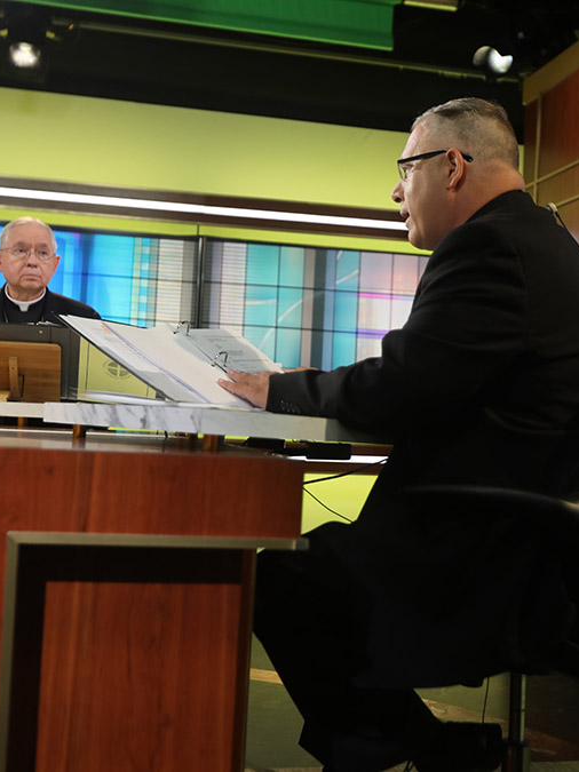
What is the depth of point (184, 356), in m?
1.624
